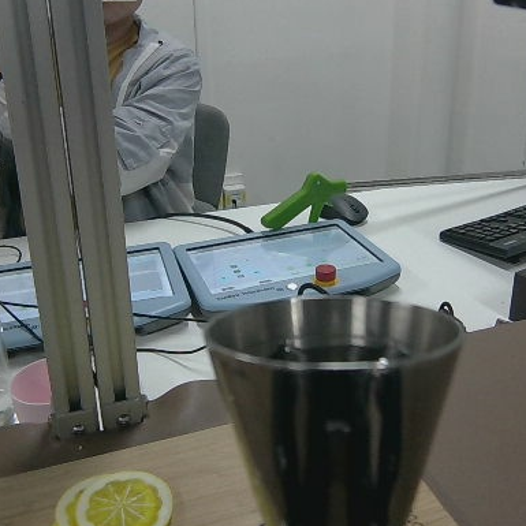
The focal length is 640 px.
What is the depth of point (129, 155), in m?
1.127
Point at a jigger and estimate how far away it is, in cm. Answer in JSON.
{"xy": [335, 383], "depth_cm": 9.5}
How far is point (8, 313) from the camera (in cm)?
79.8
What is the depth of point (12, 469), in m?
0.441
